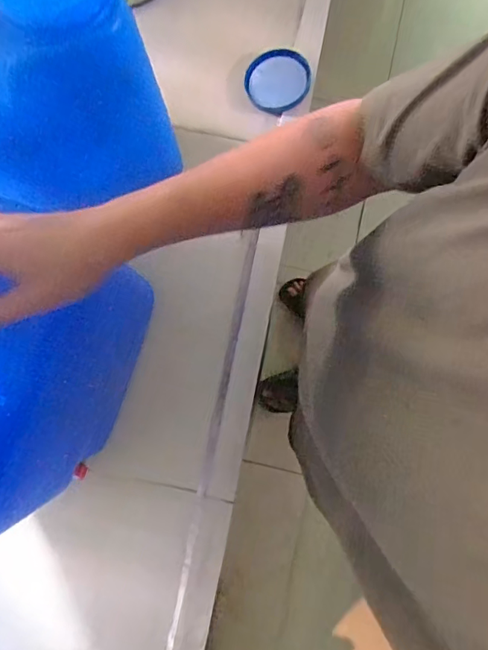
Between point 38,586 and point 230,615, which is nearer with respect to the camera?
point 38,586

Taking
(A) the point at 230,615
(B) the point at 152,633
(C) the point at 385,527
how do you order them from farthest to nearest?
(A) the point at 230,615, (B) the point at 152,633, (C) the point at 385,527

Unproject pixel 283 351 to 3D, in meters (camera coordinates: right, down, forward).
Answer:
(0.136, 0.077, 1.578)

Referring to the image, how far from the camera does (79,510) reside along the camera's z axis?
792 mm

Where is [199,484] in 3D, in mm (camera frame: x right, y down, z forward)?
(-69, 245, 782)

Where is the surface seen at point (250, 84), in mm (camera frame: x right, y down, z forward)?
(12, -450, 814)

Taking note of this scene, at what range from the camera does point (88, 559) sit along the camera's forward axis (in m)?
0.789

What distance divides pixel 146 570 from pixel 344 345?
558mm

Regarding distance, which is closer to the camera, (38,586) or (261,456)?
(38,586)

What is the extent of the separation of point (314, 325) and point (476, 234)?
0.298 metres

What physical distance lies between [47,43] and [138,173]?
239 millimetres

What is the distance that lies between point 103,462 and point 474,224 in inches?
28.12

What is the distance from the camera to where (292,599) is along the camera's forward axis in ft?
4.632

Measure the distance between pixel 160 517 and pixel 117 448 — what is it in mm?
127

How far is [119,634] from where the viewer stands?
77.1cm

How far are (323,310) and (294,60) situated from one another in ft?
1.848

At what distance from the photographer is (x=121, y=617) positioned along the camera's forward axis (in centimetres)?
77.6

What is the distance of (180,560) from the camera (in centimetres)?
77.6

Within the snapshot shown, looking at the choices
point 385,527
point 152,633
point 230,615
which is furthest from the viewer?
point 230,615

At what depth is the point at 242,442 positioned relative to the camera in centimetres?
78.8

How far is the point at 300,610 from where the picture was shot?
1416 mm

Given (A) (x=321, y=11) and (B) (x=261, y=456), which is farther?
(B) (x=261, y=456)

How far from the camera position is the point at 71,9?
0.444 m
